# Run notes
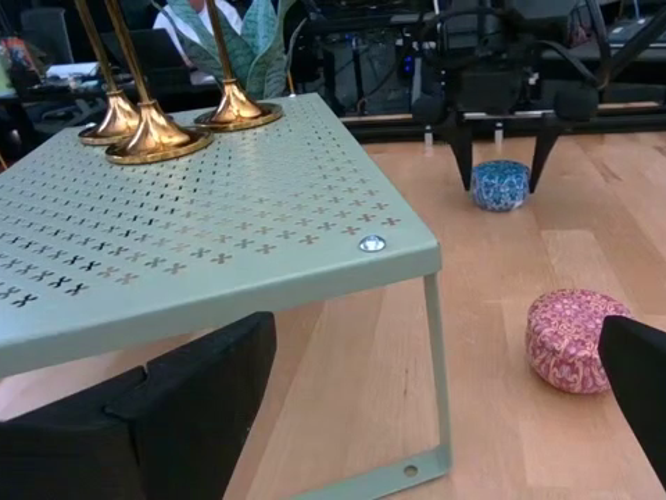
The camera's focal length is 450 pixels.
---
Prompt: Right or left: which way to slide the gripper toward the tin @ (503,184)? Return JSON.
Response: {"answer": "right"}

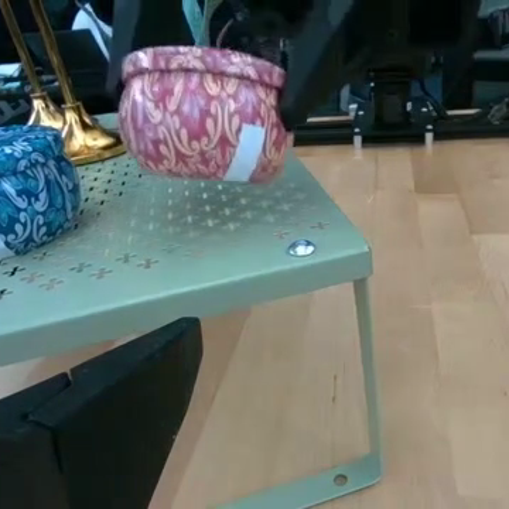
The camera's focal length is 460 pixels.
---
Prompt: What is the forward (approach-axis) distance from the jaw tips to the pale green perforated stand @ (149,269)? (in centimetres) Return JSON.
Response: {"answer_cm": 5.3}

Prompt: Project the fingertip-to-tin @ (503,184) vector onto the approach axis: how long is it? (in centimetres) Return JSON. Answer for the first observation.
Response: {"answer_cm": 38.5}

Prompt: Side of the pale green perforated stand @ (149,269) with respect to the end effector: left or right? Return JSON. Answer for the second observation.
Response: {"answer": "left"}

